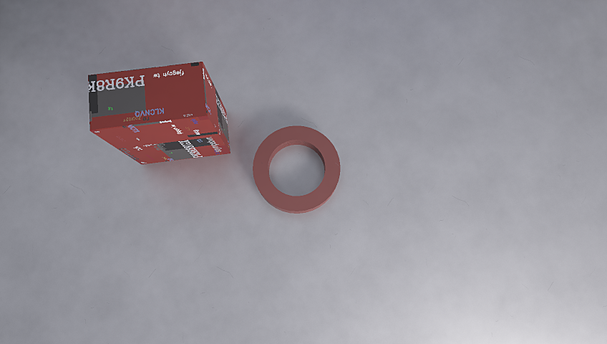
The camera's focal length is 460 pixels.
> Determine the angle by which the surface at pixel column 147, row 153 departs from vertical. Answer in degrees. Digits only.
0
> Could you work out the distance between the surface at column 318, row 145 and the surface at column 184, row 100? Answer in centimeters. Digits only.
20
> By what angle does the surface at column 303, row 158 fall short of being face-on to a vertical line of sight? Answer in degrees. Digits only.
0
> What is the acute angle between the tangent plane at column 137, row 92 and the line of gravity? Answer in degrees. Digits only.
90
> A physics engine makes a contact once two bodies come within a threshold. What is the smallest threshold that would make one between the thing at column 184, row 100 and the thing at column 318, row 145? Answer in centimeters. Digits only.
4
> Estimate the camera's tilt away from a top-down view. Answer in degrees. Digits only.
12
